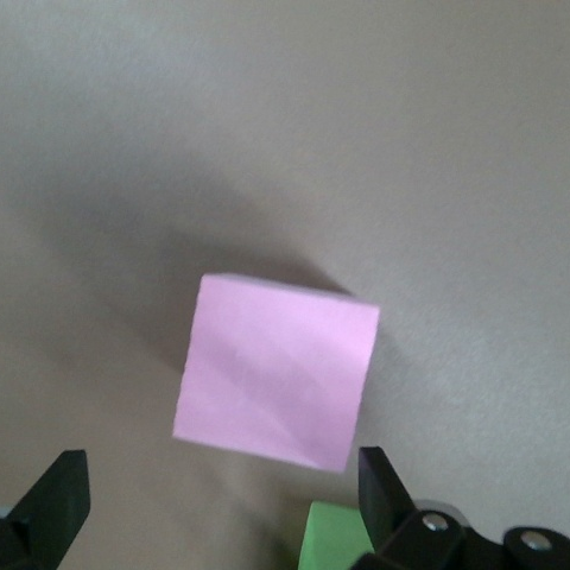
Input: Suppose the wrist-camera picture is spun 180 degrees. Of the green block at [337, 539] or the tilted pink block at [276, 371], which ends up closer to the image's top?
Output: the green block
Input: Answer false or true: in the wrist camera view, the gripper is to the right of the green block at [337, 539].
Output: false
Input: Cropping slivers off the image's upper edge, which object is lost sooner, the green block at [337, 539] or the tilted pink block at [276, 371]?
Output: the tilted pink block
